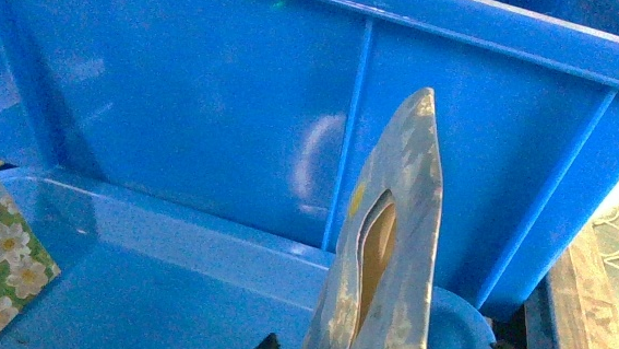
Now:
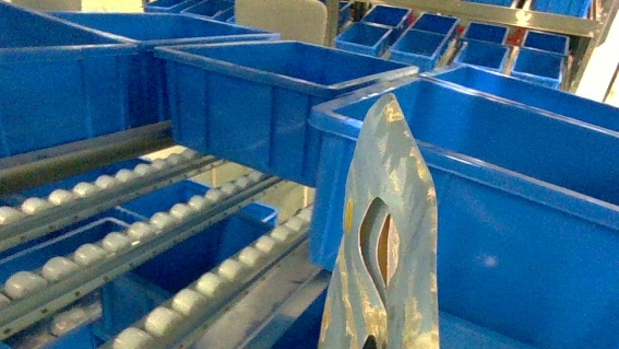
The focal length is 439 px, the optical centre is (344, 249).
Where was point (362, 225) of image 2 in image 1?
moved
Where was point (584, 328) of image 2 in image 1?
[280, 190]
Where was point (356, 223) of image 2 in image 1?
moved
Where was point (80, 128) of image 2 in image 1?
out of view
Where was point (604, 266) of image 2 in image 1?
[261, 71]
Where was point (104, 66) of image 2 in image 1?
out of view
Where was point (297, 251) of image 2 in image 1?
out of view
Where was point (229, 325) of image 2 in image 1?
out of view
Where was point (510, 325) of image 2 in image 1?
[188, 196]
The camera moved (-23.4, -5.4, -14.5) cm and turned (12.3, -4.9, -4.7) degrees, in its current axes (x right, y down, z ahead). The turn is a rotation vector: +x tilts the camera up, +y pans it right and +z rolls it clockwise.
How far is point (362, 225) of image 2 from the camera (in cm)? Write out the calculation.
Match in image 1: it moved, so can't triangulate
Depth by eye ~ 12.5 cm
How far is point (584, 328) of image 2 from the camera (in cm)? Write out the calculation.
Match in image 1: (280, 190)
Lens distortion: small
Without the rotation = (280, 190) rotated by (-12.3, 4.9, 4.7) degrees = (319, 281)
Parallax in x = 319 - 584 = -265 px
Pixels from centre = 319 - 344 = -25 px
Depth = (focal length * move right - pixels from centre * move ahead) / parallax = (439 * (-23.4) - (-25) * (-14.5)) / (-265) = (-10272.6 - 362.5) / (-265) = -10635.1 / (-265) = 40.1 cm
